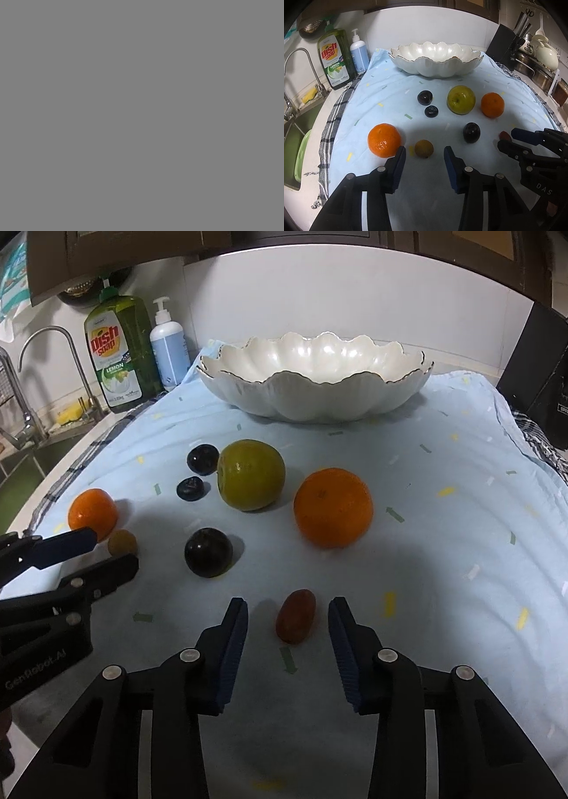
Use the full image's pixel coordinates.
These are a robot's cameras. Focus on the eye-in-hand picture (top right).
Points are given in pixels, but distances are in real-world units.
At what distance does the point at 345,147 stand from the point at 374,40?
1.313 feet

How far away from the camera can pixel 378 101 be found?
206 millimetres

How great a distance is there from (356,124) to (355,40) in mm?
313

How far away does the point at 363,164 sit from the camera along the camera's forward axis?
0.121 m

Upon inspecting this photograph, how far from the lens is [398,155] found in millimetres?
97

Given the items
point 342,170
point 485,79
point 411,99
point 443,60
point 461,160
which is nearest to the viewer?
point 461,160

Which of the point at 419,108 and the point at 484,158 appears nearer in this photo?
the point at 484,158

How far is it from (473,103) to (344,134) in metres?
0.224

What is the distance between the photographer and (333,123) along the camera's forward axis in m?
0.174

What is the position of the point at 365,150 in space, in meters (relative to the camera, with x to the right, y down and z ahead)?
(-0.085, 0.042, 0.136)

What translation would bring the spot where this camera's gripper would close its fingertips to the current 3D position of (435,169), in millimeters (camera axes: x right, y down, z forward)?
(13, 23, -9)

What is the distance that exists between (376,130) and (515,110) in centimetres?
27.5

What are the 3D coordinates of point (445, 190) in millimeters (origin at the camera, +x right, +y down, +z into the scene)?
(23, 77, 103)

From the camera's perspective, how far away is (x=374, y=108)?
0.635 feet

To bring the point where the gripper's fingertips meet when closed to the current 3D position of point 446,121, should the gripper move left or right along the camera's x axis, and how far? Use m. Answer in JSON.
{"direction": "right", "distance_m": 0.035}

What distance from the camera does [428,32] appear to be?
1.133 ft

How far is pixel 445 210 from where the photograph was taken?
0.086 meters

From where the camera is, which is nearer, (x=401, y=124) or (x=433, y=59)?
(x=401, y=124)

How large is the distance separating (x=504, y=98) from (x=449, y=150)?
0.219 meters

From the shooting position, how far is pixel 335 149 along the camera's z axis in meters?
0.132

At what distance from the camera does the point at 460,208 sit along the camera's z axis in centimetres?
8.6

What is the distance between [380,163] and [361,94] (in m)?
0.187

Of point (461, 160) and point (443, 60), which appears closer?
point (461, 160)

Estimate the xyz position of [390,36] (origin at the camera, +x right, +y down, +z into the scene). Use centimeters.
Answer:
(-13.3, -32.9, 31.9)

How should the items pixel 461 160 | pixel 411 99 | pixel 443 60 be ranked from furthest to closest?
pixel 443 60, pixel 411 99, pixel 461 160

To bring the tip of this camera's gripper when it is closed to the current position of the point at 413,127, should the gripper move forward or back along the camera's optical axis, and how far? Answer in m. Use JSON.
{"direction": "forward", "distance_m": 0.033}

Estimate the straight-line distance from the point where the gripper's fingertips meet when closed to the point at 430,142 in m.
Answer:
0.012
